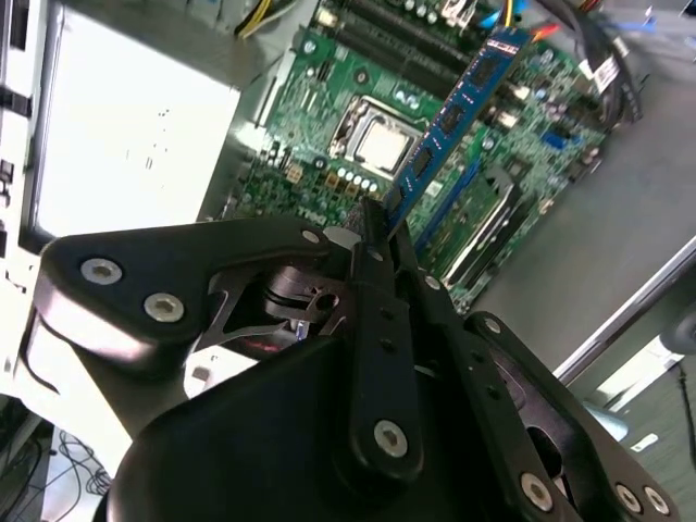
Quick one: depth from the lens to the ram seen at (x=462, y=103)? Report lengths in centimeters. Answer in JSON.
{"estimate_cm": 13.9}
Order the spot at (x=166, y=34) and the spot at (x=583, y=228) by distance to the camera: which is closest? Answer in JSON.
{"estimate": "spot at (x=166, y=34)"}
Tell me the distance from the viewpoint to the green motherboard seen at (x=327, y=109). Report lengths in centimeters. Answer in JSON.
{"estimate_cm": 33.1}
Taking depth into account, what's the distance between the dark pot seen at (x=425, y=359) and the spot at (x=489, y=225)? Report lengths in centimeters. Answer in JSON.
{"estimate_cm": null}
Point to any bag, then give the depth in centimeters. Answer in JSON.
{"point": null, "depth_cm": null}
